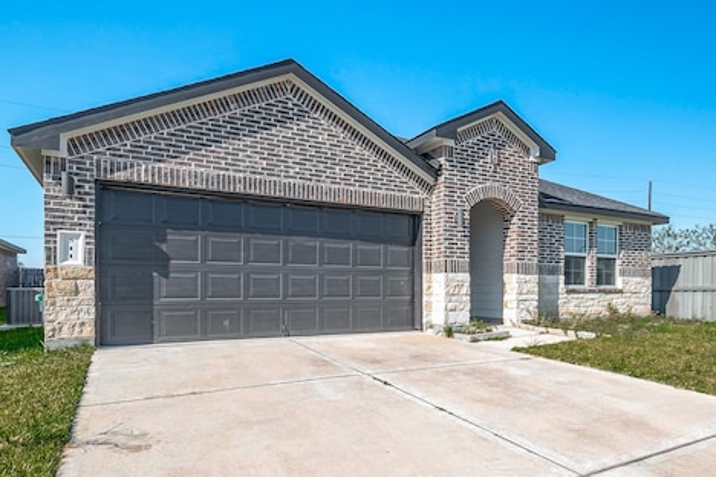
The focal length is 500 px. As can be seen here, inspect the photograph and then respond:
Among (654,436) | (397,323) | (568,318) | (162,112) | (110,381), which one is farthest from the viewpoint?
(568,318)

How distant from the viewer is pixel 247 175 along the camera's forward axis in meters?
9.26

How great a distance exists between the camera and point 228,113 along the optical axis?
9.21 metres

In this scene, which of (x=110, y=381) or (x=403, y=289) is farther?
(x=403, y=289)

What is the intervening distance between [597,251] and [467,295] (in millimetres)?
6022

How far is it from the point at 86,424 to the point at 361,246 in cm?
663

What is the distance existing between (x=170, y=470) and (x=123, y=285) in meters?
5.66

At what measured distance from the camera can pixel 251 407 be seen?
16.8 feet

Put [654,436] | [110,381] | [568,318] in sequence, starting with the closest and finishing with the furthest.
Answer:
1. [654,436]
2. [110,381]
3. [568,318]

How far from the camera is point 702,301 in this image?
15220mm

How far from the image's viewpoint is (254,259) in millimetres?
9469

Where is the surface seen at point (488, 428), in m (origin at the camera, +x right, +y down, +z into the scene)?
(1.19, 1.72, 4.53)

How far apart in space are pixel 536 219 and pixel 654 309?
25.4 feet

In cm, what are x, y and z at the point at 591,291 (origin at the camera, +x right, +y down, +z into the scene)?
(674, 151, 1422)

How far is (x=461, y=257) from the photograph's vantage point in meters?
10.9

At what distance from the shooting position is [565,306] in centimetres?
1369

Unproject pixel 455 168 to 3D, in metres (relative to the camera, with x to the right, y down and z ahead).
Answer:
(2.18, -1.57, 11.06)

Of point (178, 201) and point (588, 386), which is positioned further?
point (178, 201)

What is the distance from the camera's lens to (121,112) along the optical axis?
325 inches

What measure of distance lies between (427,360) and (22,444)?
207 inches

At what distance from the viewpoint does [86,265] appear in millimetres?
8128

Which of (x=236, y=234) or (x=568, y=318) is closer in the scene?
(x=236, y=234)

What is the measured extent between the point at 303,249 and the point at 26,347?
489 cm
